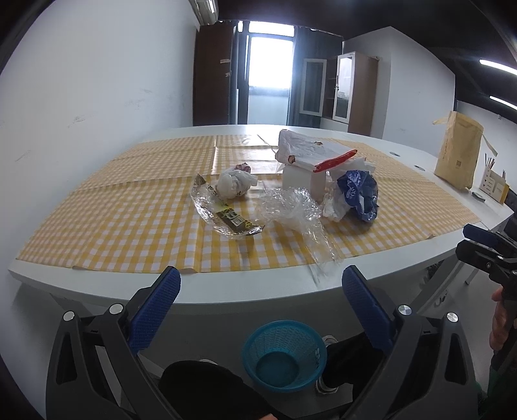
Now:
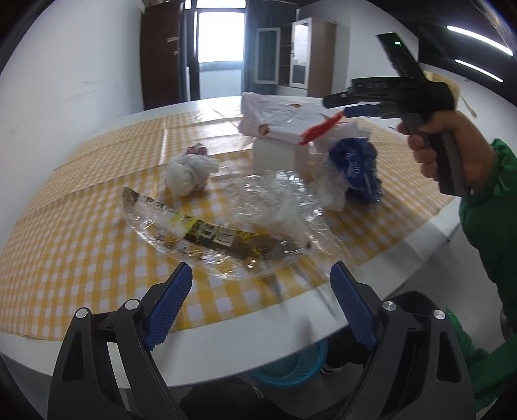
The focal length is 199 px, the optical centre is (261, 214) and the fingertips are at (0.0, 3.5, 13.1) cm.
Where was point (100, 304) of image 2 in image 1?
[156, 252]
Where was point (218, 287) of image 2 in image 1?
[243, 252]
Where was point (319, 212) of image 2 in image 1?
[317, 216]
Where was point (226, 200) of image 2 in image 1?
[258, 205]
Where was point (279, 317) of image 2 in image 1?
[279, 275]
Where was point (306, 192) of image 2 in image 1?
[311, 202]
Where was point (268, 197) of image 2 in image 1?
[286, 203]
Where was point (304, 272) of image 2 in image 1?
[302, 254]
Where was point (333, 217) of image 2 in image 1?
[333, 226]
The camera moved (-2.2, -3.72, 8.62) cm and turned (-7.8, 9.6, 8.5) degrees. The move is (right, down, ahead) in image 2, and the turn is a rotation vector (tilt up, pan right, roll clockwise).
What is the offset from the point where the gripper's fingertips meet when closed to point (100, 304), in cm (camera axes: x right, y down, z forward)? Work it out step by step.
Same point in image 1: (156, 252)
Lens distortion: too large to triangulate
Depth ≈ 11.4 cm
Right of the camera ≈ -13.6 cm
Down from the camera ≈ 7.6 cm
Offset = (right, down, depth) - fingertips = (-13.6, 7.6, 11.4) - (0.0, 3.5, 13.1) = (-13.6, 4.1, -1.7) cm
Between the fingers? no
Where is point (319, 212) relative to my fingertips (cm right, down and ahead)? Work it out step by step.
Same point in image 1: (317, 216)
Lens distortion: small
Without the rotation = (317, 216) rotated by (7.8, -9.6, -8.5) degrees = (280, 183)
Disparity in x = 280 - 319 = -39 px
Pixels from centre = 280 - 261 = 19 px
Depth = (focal length * move right - pixels from centre * move ahead) / disparity = (199 * (-2.2) - 19 * 8.62) / (-39) = (-437.8 - 163.78) / (-39) = -601.58 / (-39) = 15.4 cm
Right of the camera ≈ 4.7 cm
Down from the camera ≈ -0.2 cm
Offset = (right, down, depth) - fingertips = (4.7, -0.2, 15.4) - (0.0, 3.5, 13.1) = (4.7, -3.7, 2.3) cm
Between the fingers? no
